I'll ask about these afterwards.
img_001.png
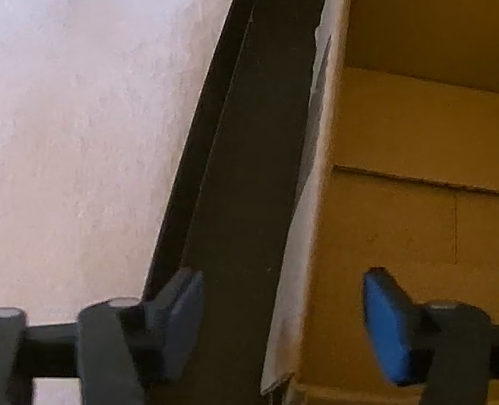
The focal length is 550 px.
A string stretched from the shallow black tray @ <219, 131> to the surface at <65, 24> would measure 0.15 meters.
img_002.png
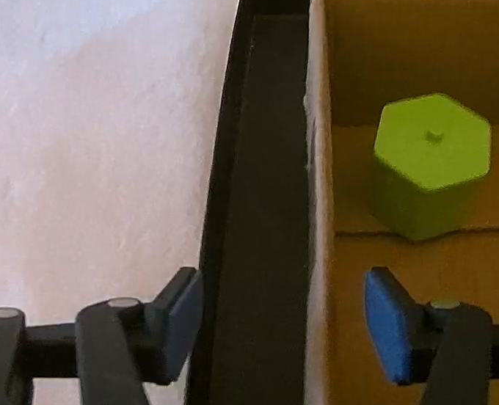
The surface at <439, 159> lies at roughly 0.23 meters from the camera.
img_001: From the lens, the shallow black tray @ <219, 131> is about 0.29 meters away.
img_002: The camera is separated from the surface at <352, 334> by 0.25 meters.
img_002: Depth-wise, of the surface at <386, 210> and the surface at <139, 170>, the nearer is the surface at <386, 210>.
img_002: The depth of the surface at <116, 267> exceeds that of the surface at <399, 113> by 0.05 meters.
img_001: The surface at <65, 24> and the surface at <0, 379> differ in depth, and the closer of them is the surface at <0, 379>.
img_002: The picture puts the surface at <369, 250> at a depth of 0.27 meters.
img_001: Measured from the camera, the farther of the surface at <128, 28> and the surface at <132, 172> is the surface at <128, 28>.
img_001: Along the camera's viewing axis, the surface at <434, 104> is 0.29 meters out.
